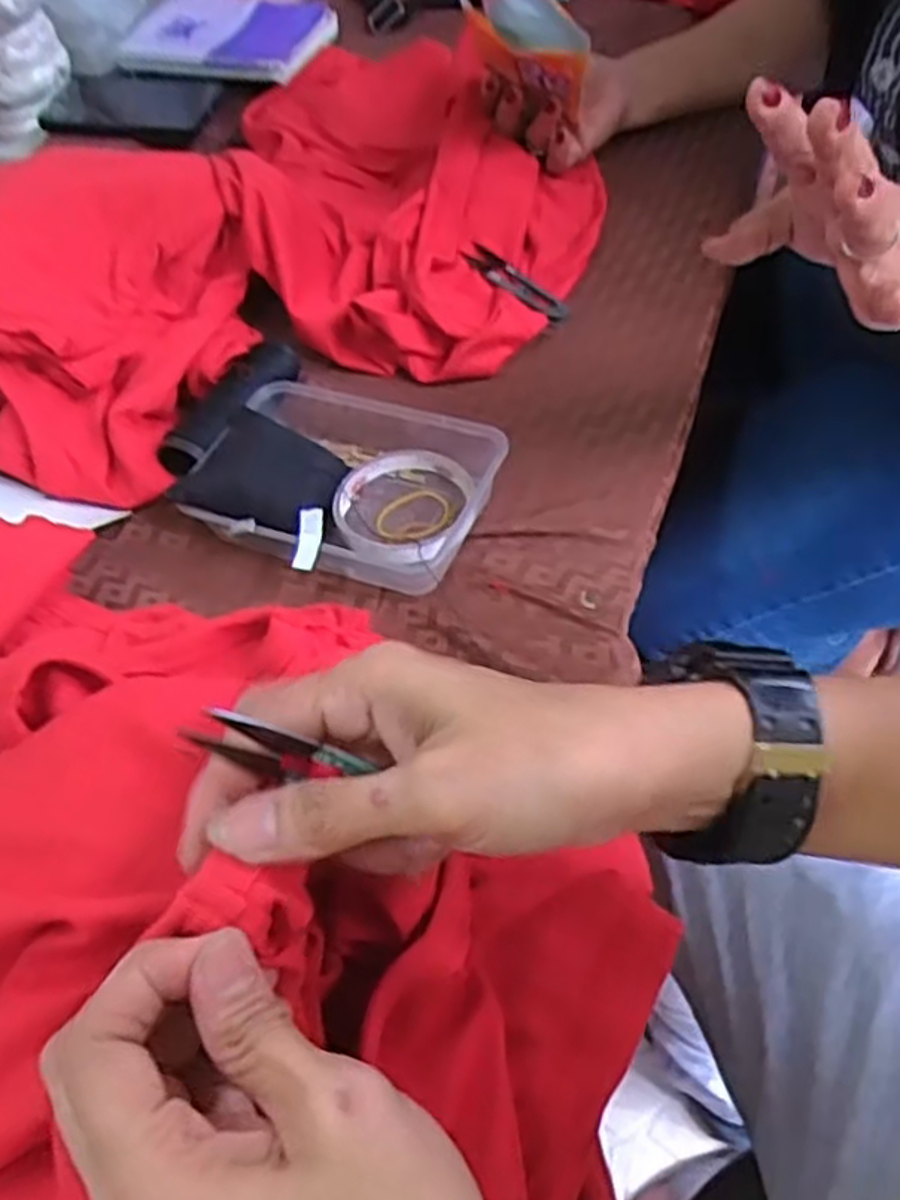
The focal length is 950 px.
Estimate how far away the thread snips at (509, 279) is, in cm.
69.3
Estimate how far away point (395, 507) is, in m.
0.562
